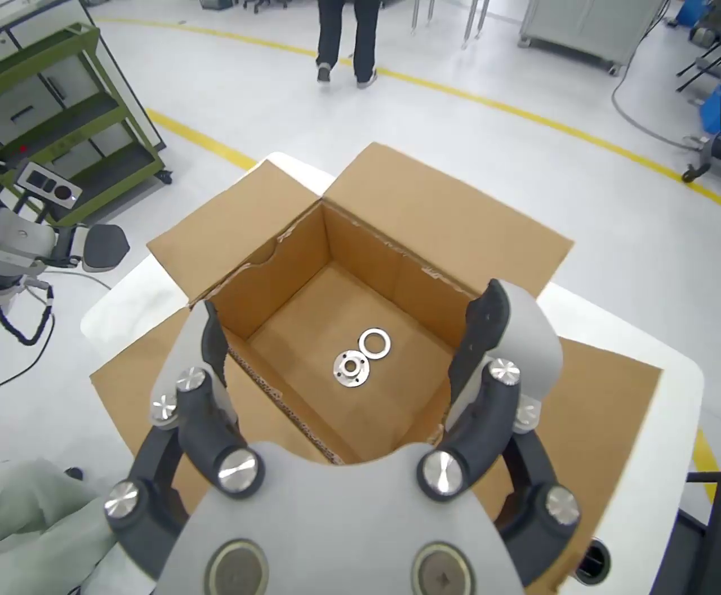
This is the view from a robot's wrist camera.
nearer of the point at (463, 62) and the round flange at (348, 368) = the round flange at (348, 368)
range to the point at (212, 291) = 0.3 m
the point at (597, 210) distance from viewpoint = 1.4 m
